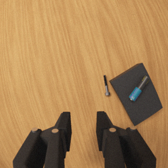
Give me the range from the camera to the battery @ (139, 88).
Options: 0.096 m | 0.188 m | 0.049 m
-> 0.188 m
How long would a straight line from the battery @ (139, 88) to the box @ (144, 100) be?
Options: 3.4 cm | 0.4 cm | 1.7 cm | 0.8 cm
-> 3.4 cm
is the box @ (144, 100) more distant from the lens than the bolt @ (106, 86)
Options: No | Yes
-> No
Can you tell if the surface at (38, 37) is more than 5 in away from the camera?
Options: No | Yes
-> Yes
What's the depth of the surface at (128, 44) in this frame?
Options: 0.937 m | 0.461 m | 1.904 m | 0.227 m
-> 0.227 m
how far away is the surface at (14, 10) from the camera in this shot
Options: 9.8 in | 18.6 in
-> 9.8 in
